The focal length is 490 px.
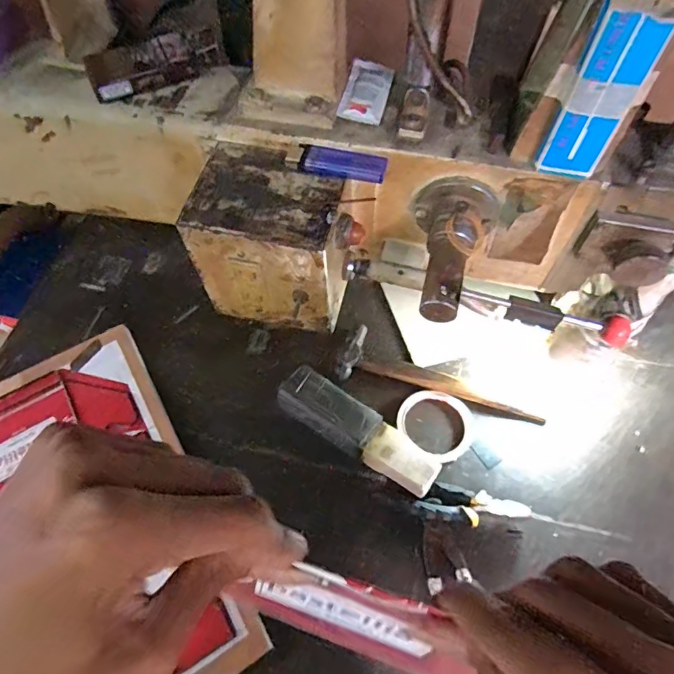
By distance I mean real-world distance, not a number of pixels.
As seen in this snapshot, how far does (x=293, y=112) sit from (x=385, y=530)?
1.429ft

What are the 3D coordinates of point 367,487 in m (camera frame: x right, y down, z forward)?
(0.035, 0.174, 0.562)

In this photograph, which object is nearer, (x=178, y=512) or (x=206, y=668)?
(x=178, y=512)

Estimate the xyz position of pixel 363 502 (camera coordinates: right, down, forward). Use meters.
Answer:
(0.031, 0.191, 0.559)

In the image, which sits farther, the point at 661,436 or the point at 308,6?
the point at 661,436

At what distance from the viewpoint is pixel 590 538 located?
536 mm

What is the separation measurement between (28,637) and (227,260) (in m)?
0.31

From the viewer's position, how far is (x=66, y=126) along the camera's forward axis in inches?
17.80

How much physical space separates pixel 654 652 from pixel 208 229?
13.79 inches

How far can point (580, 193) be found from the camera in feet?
1.24

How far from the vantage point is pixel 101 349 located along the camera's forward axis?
2.151 feet

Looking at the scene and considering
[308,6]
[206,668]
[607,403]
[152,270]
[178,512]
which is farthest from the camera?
[152,270]

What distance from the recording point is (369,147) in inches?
15.26

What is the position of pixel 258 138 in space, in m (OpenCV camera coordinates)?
(-0.066, -0.165, 0.404)

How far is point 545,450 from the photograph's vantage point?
1.958ft

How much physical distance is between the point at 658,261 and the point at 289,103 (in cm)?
31.9

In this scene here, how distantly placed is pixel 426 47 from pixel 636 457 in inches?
20.56

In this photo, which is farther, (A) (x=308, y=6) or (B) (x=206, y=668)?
(B) (x=206, y=668)

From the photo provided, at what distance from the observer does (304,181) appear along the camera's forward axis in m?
0.39

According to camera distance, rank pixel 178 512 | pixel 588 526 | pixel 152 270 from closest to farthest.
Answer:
pixel 178 512 → pixel 588 526 → pixel 152 270

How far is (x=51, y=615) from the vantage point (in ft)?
0.44

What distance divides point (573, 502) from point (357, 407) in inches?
10.65

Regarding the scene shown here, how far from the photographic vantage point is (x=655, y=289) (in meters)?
0.44
